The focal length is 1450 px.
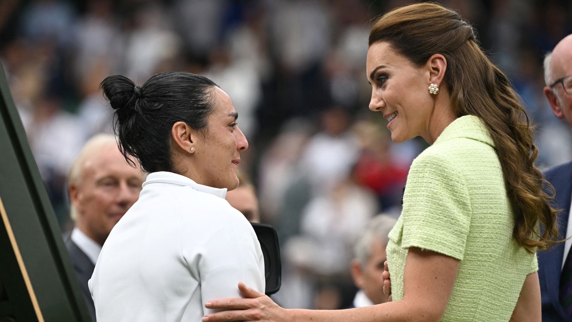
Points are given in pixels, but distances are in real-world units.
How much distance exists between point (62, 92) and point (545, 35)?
328 inches

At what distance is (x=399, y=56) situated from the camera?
188 inches

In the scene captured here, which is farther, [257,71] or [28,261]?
[257,71]

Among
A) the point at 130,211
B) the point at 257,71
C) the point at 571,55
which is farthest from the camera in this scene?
the point at 257,71

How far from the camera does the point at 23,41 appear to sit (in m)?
20.3

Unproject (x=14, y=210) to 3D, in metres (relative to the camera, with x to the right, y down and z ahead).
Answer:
(-0.96, 0.18, 5.14)

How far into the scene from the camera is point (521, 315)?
491 centimetres

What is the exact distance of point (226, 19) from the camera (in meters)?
22.9

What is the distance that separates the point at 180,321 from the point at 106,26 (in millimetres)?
17538

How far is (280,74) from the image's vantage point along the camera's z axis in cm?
2225

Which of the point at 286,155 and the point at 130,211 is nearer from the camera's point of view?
the point at 130,211

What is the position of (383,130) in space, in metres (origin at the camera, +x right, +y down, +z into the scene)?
(1.30, -0.41, 19.37)

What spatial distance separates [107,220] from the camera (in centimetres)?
816

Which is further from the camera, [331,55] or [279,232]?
[331,55]

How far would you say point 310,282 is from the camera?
1641cm

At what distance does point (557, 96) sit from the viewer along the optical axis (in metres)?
7.28

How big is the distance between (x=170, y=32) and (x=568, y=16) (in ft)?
21.9

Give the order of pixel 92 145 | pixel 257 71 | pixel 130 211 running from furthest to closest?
pixel 257 71 > pixel 92 145 > pixel 130 211

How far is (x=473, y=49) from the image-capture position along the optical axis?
477 cm

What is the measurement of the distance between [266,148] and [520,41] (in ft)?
17.5

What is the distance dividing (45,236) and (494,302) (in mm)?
1751

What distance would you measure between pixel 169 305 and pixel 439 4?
5.21 ft

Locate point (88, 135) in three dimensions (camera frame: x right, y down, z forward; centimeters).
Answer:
(-246, -32, 1805)
